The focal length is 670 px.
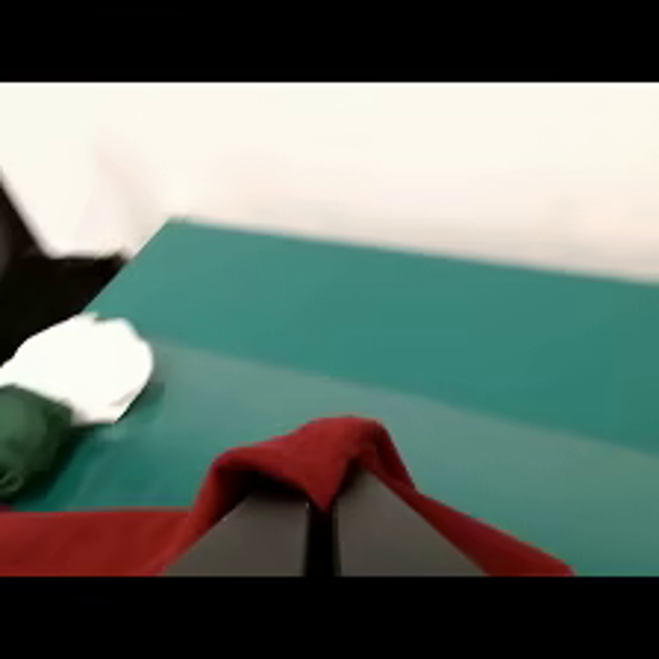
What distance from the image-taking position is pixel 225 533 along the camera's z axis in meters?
0.117

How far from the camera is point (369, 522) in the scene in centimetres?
12.5

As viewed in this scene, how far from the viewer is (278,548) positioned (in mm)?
112

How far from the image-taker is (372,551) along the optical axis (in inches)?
4.50
